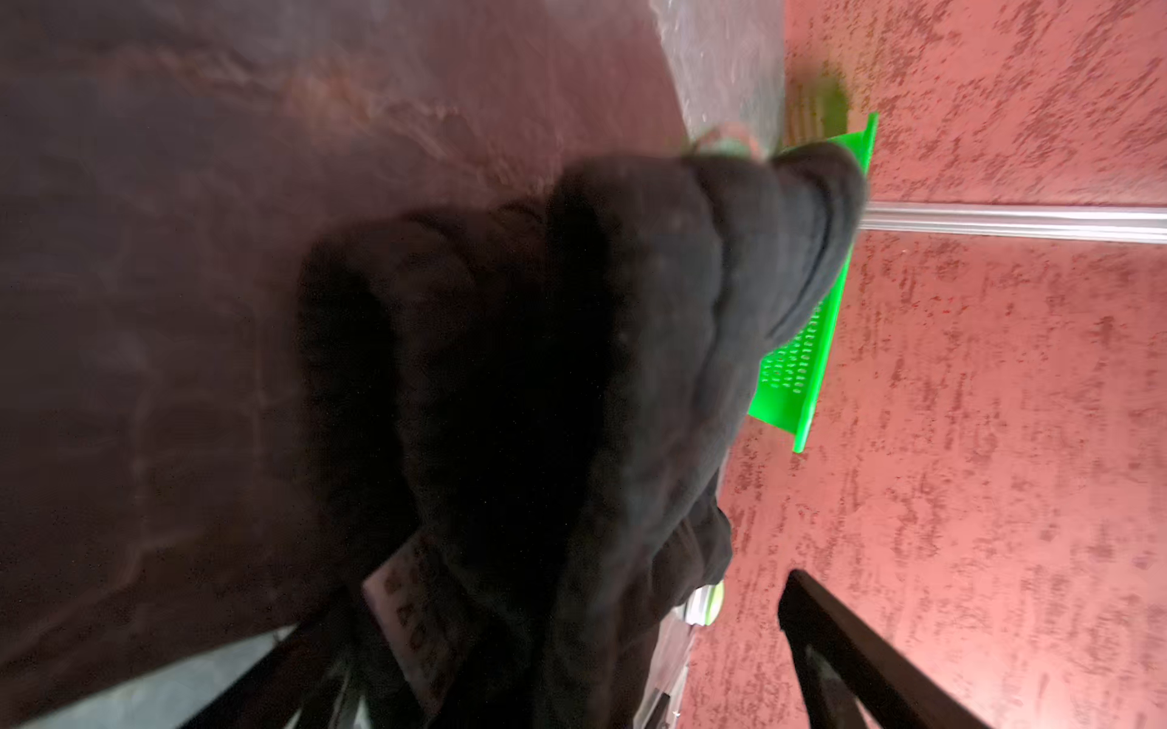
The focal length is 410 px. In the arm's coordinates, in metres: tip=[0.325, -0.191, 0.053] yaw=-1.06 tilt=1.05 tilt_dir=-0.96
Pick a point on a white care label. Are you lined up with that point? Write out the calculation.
White care label: pixel (431, 621)
Where the gripper would land, going straight down: (439, 527)
Error right in the picture ≈ -0.016 m
Error up in the picture ≈ -0.007 m
Picture right, in the arm's axes = (cos(yaw), sin(yaw)) = (cos(-1.06), sin(-1.06)) = (0.489, -0.872)
Picture up, in the arm's axes = (-sin(yaw), cos(yaw)) = (0.872, 0.489)
Move = error right × picture right + error up × picture up = -0.016 × (0.489, -0.872) + (-0.007) × (0.872, 0.489) = (-0.014, 0.011) m
New position = tip + move = (0.325, -0.191) + (-0.014, 0.011) = (0.311, -0.180) m
Distance to move = √((-0.014)² + 0.011²) = 0.018 m
Lined up (within 0.02 m)? 0.018 < 0.02, so yes
